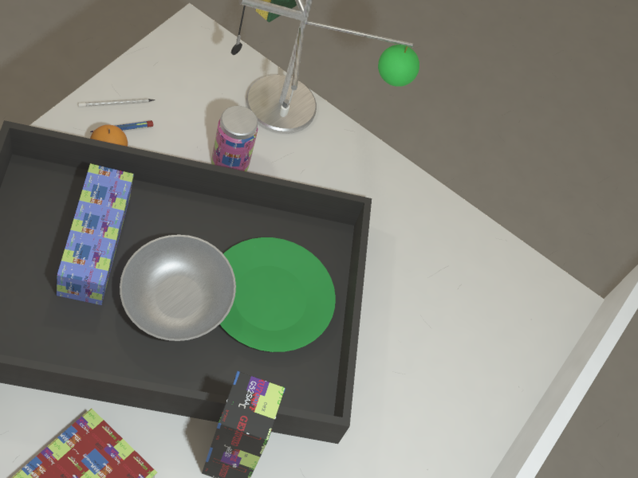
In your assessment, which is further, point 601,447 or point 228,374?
point 601,447

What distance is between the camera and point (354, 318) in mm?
1460

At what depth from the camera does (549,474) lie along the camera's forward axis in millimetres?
2242

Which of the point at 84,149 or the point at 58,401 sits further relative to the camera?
the point at 84,149

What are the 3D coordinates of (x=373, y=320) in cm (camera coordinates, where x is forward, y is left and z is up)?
(155.1, -8.8, -13.2)

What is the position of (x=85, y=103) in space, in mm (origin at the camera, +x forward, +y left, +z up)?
(1646, 400, 233)

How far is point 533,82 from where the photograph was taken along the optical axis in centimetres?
289.3

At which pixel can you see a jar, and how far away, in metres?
(235, 139), 1.542 metres

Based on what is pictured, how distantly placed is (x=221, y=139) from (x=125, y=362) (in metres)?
0.39

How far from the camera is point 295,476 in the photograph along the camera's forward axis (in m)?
1.39

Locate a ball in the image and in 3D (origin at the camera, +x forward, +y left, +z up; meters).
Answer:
(399, 65), at (1.512, -0.126, 0.273)

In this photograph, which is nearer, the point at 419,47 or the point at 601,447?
the point at 601,447

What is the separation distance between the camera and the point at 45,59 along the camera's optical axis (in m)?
2.56

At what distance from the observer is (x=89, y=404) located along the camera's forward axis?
1383 mm

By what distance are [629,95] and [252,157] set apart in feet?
5.57

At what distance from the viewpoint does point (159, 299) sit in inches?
57.96

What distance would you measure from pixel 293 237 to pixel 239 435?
46.8 cm

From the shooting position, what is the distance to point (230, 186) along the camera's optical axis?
1.58 m

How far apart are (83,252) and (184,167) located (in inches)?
8.88
